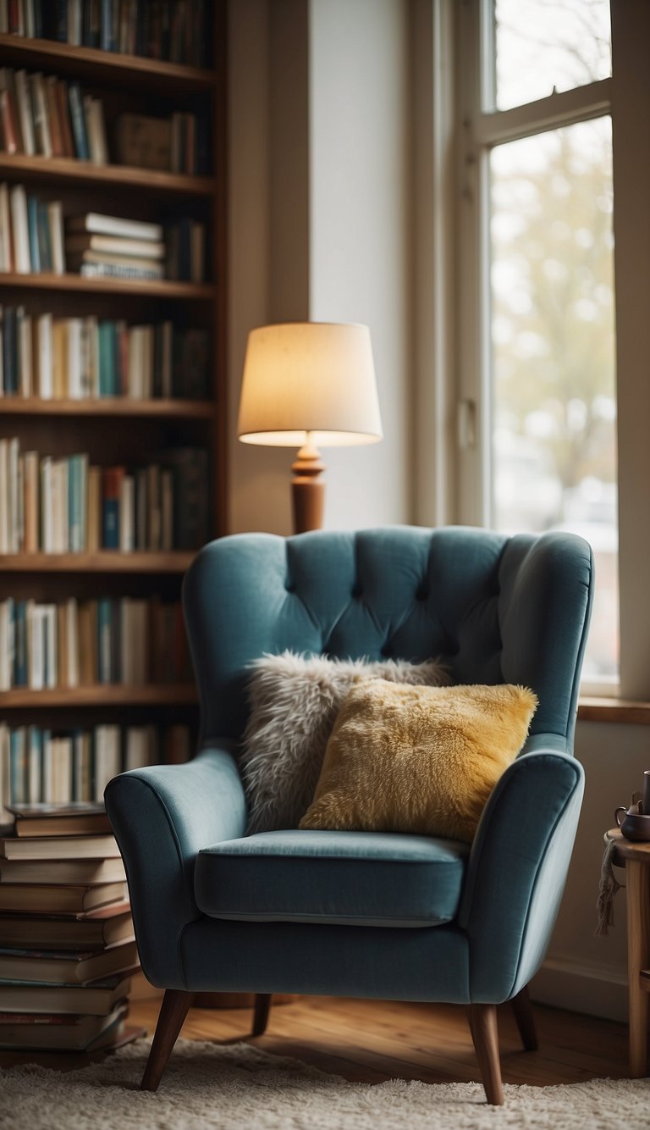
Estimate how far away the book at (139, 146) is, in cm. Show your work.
Edge pixels: (143, 115), (143, 169)
Actual span ≈ 15.0 cm
Span in the image = 169 - 115 = 54 px
Focal length ≈ 1200 px
Distance = focal length · actual span / span in the image = 1200 · 15.0 / 54 = 333.3 cm
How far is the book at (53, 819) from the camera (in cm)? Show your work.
Edge pixels: (13, 821), (108, 819)
Actual span ≈ 20.1 cm
Span in the image = √((108 - 13)² + (821 - 819)²) = 95 px
Distance = focal length · actual span / span in the image = 1200 · 20.1 / 95 = 253.9 cm
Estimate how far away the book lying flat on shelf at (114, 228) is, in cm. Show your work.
Edge pixels: (67, 221), (162, 232)
Actual span ≈ 26.1 cm
Span in the image = √((162 - 67)² + (232 - 221)²) = 96 px
Distance = focal length · actual span / span in the image = 1200 · 26.1 / 96 = 326.2 cm
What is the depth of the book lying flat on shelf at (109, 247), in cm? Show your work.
Edge pixels: (66, 241), (164, 251)
Actual span ≈ 26.9 cm
Span in the image = √((164 - 66)² + (251 - 241)²) = 99 px
Distance = focal length · actual span / span in the image = 1200 · 26.9 / 99 = 326.1 cm
